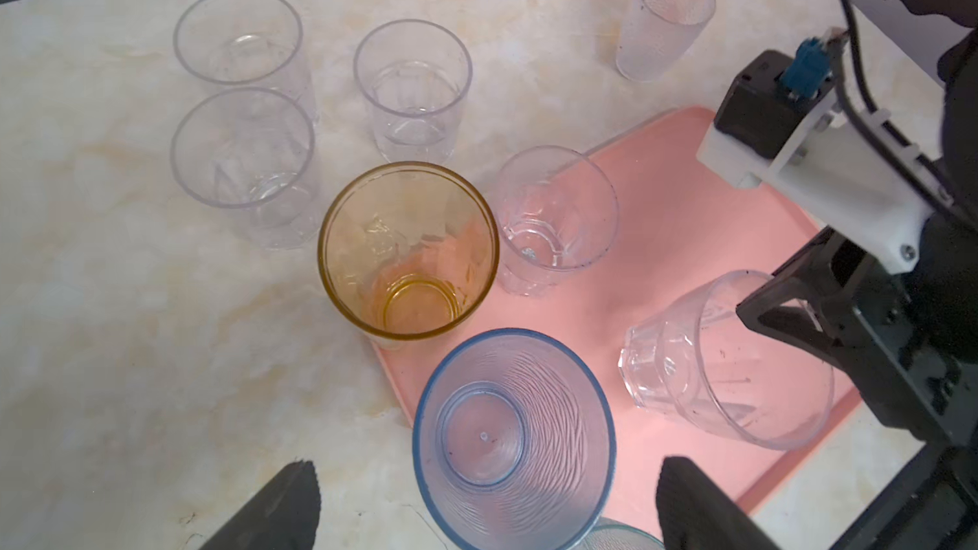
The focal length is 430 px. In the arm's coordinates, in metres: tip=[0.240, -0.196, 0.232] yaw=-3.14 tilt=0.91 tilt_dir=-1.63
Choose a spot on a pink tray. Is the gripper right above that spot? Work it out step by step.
Pink tray: pixel (700, 230)
Spot straight below the gripper: (451, 469)
Gap right in the image ≈ 0.215 m
Gap up in the image ≈ 0.178 m
Image right, in the arm's axes = (cos(yaw), sin(yaw)) = (cos(-3.14), sin(-3.14)) = (-1.000, -0.002)
Image up, in the arm's axes = (-sin(yaw), cos(yaw)) = (0.002, -1.000)
Move = gap right × image right + gap up × image up = 0.215 × (-1.000, -0.002) + 0.178 × (0.002, -1.000) = (-0.215, -0.178) m
New position = tip + move = (0.240, -0.196) + (-0.215, -0.178) = (0.025, -0.374) m
Distance to move = √((-0.215)² + (-0.178)²) = 0.279 m
Lined up (within 0.02 m)? 0.279 ≥ 0.02, so no
